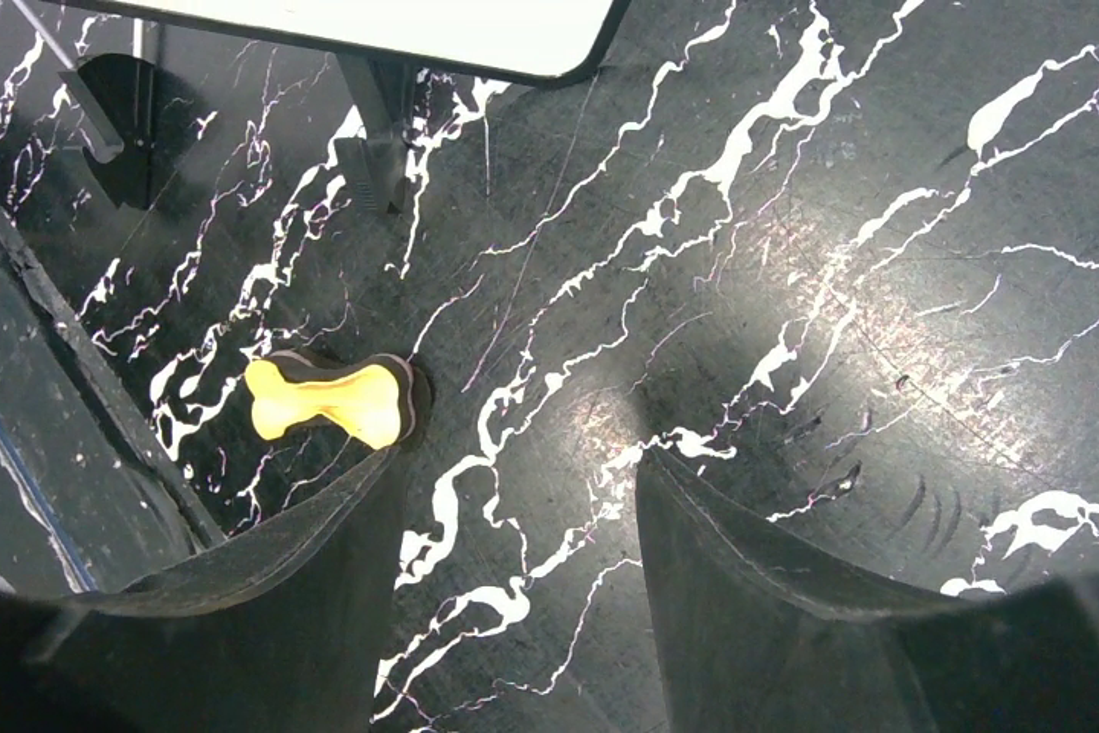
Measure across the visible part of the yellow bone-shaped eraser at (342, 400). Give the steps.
Actual size ~ 7.5 cm
Endpoints: (253, 397), (430, 403)
Size in the image = sqrt((430 - 253)**2 + (403 - 397)**2) = 177 px
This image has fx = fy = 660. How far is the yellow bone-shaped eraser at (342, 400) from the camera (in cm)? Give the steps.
Depth = focal length * actual size / size in the image = 660 * 7.5 / 177 = 28.0 cm
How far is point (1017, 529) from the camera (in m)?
0.202
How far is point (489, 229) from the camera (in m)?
0.263
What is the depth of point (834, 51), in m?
0.216
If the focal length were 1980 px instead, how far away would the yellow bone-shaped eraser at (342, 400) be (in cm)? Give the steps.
Depth = focal length * actual size / size in the image = 1980 * 7.5 / 177 = 83.9 cm
